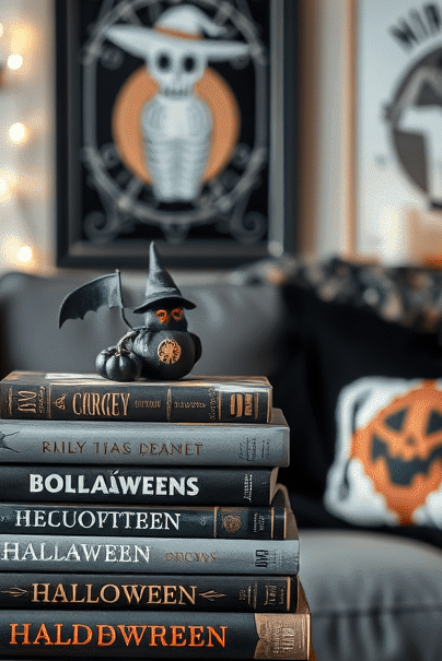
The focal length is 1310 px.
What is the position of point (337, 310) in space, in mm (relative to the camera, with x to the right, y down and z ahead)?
(205, -33, 2332)

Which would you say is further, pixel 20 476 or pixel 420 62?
pixel 420 62

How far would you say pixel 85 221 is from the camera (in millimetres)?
2997

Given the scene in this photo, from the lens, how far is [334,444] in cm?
225

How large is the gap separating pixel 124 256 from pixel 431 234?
0.70 m

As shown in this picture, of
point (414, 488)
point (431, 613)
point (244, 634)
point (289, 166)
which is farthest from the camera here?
point (289, 166)

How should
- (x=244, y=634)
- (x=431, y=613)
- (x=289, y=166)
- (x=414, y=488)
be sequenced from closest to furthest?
(x=244, y=634) → (x=431, y=613) → (x=414, y=488) → (x=289, y=166)

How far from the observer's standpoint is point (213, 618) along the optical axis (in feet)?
2.60

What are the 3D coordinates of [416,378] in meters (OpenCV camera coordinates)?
(0.33, 0.08, 2.22)

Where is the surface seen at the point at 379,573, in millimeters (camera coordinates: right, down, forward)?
(221, 338, 1801)

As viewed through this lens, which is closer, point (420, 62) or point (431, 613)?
point (431, 613)

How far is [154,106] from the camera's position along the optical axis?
9.88 ft

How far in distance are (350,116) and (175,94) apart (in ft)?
1.31

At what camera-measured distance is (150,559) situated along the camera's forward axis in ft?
2.64

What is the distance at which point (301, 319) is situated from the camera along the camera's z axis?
2.32 meters

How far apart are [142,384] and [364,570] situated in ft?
3.34

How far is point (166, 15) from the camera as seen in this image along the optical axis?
3017 mm

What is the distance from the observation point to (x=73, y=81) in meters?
2.99

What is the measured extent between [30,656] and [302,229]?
2.31 m

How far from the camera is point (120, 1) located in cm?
300

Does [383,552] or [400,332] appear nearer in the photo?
[383,552]

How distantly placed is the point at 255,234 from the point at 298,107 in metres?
0.30

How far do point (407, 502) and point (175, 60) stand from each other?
1316mm
